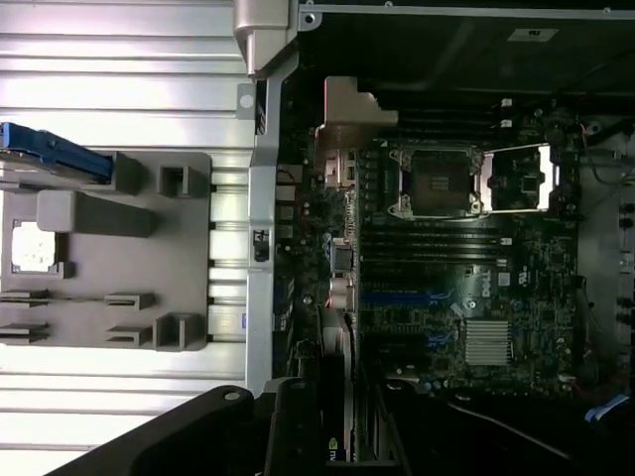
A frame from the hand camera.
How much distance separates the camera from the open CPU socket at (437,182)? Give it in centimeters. 38.6 cm
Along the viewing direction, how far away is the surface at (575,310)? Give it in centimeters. 38.7 cm
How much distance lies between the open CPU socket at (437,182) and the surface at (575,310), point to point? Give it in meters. 0.190 m
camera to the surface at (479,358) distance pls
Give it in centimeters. 38.2 cm
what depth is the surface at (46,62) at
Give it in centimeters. 41.4 cm
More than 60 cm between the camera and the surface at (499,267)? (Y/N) N
